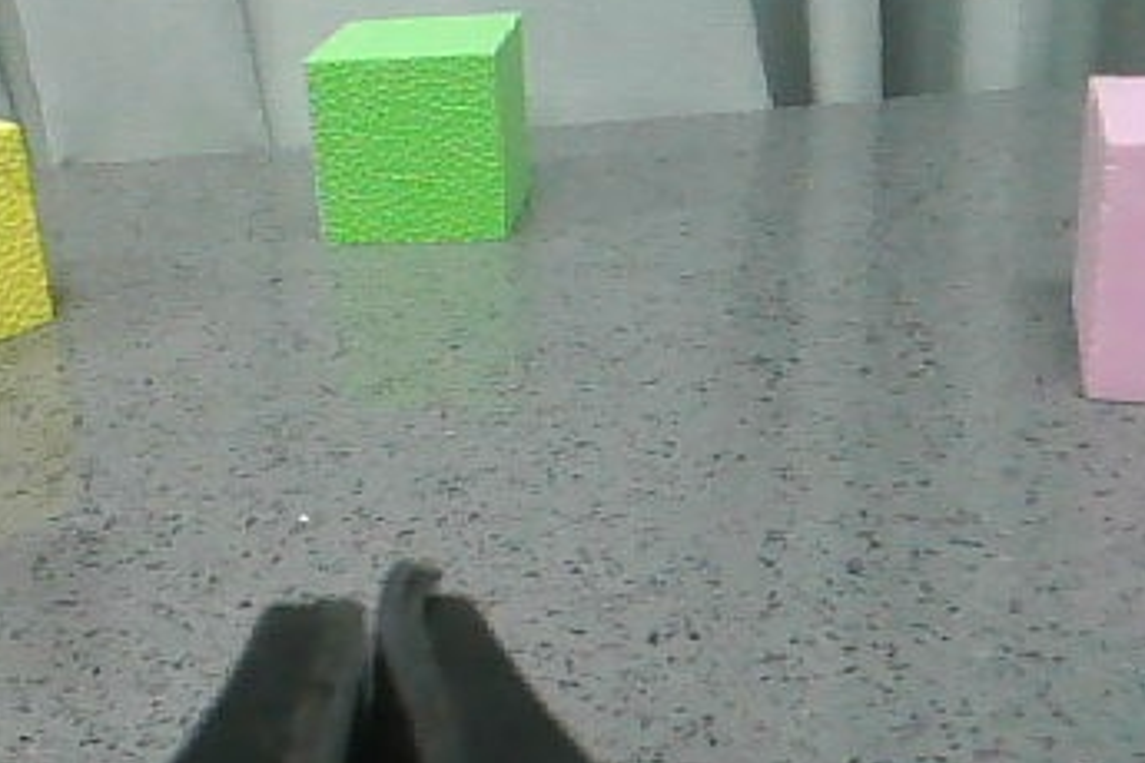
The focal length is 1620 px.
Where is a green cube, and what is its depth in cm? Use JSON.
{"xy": [416, 101], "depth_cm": 49.8}
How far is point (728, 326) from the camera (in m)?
0.43
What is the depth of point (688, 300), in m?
0.45
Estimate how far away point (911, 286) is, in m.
0.44
